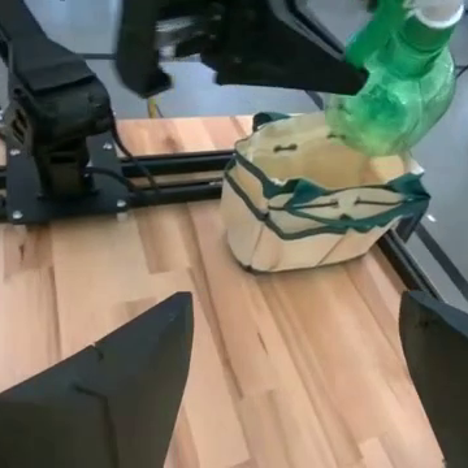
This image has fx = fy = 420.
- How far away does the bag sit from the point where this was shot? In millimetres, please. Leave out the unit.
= 382
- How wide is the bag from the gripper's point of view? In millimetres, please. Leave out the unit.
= 196
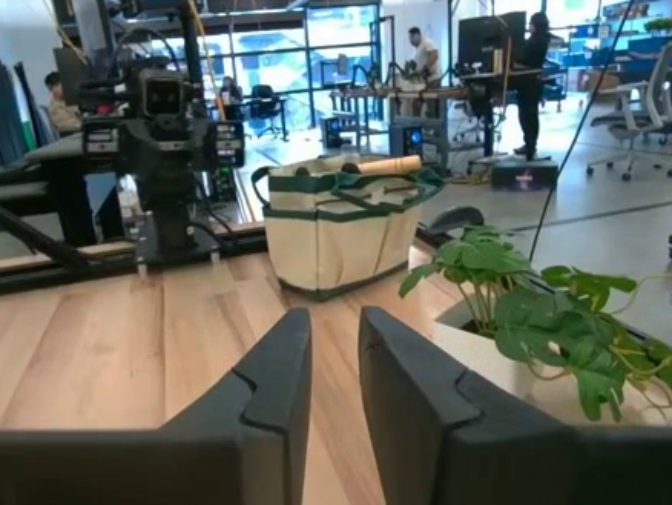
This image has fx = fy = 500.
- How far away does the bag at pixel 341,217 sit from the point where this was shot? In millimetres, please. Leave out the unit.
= 540
